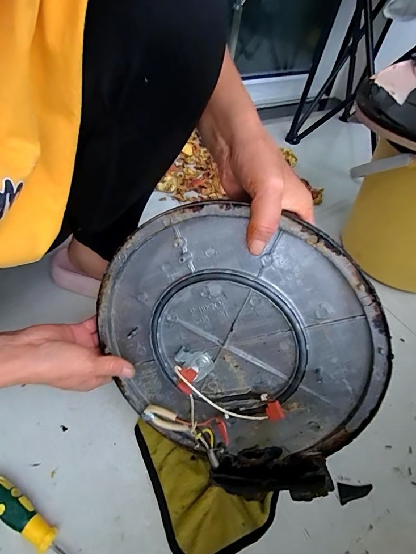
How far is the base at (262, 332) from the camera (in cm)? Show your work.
Opposite edges: (244, 203), (244, 494)
Physical span ~ 28.4 cm
Apparent span = 494 - 203 = 291 px
Focal length ~ 330 px
Depth = focal length * physical span / apparent span = 330 * 28.4 / 291 = 32.2 cm
